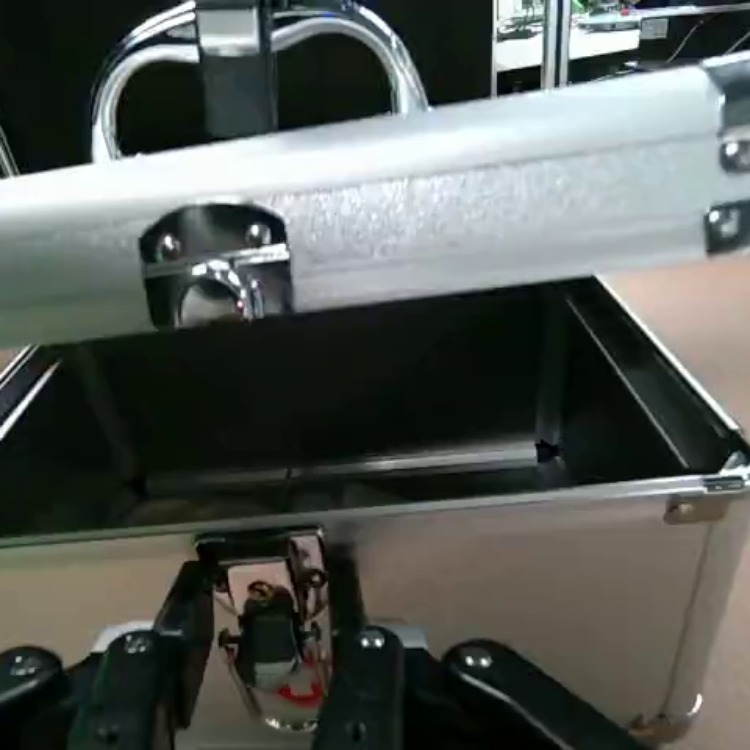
What's the camera depth reading for the curved metal handle @ (357,22)?
Answer: Approximately 7.5 in
Tell me which way, left or right, the TCP should go for the curved metal handle @ (357,22).
Answer: Right
In the gripper's frame, where vertically is the curved metal handle @ (357,22) compared with the gripper's line of pointing?
Answer: 6.4 in up
